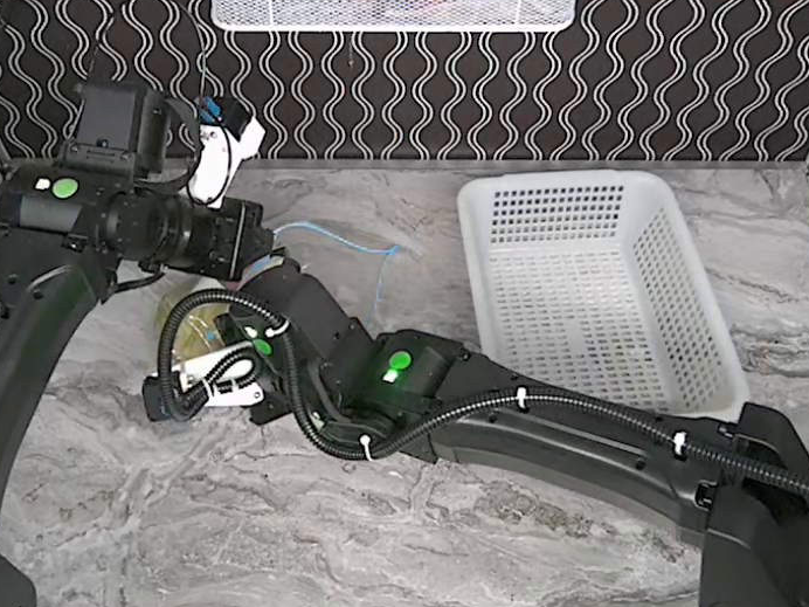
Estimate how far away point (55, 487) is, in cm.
93.3
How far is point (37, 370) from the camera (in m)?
0.508
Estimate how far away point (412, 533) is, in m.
0.904
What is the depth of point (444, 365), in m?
0.594
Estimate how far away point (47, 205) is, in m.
0.543
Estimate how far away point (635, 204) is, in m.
1.088
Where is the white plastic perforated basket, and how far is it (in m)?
(590, 284), 1.096 m
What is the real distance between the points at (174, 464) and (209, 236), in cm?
36.4
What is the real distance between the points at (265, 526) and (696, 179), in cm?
75.4
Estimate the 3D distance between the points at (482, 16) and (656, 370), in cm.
45.1
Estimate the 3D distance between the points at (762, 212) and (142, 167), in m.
0.884
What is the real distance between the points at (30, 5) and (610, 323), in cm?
81.2
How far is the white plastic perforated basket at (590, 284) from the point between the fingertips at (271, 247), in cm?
47.9
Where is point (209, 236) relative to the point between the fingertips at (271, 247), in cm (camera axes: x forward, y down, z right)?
-10.3, -0.7, -3.8
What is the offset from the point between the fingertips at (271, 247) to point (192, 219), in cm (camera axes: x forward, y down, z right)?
-11.7, -2.0, -4.9
